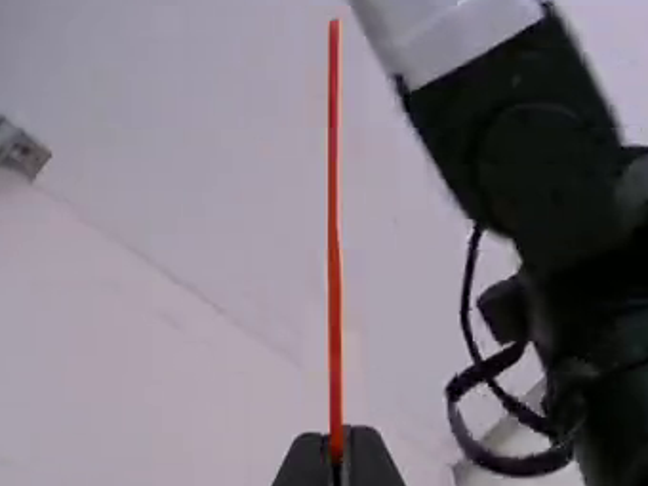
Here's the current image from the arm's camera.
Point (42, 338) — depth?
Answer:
approx. 63.7 cm
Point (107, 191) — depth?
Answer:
approx. 82.4 cm
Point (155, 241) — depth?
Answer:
approx. 84.4 cm
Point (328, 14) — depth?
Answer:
approx. 74.7 cm
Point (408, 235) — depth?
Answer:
approx. 83.7 cm
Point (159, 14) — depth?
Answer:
approx. 75.0 cm
